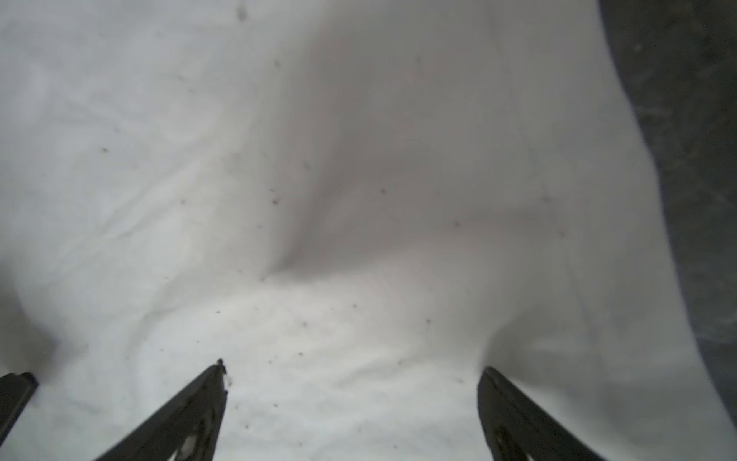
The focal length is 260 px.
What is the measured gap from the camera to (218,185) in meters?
0.120

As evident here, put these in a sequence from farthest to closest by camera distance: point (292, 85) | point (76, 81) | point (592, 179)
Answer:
point (76, 81), point (292, 85), point (592, 179)

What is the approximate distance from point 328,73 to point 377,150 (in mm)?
32

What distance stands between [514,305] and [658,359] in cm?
4.4

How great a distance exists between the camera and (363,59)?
0.089 metres

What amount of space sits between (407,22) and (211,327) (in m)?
0.161

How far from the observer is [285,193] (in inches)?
4.36

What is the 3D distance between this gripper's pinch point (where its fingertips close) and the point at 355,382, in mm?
32

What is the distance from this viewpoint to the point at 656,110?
71 mm

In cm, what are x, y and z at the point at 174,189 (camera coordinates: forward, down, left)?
(12.9, -1.9, 8.9)

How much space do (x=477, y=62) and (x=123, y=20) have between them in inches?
5.97

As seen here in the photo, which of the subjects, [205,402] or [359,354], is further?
[359,354]

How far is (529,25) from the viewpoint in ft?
0.244

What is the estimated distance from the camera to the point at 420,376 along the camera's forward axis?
11.1cm

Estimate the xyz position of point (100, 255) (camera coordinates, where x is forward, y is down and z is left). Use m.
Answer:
(0.161, 0.015, 0.158)

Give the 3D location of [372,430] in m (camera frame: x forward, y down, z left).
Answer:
(0.125, 0.091, -0.009)

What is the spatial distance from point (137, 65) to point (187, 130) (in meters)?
0.037

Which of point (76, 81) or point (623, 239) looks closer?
point (623, 239)

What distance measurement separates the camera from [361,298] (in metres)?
0.111

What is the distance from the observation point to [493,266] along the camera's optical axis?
92 millimetres

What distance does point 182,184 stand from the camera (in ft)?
0.417

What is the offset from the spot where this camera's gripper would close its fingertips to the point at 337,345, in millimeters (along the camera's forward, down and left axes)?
(26, 0, 7)

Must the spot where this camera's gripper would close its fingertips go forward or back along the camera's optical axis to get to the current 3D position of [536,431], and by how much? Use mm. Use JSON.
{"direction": "back", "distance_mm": 30}

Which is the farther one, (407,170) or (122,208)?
(122,208)

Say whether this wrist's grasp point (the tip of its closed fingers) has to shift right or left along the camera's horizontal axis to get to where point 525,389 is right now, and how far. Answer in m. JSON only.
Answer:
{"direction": "right", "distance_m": 0.067}

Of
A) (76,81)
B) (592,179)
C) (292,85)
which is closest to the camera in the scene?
(592,179)
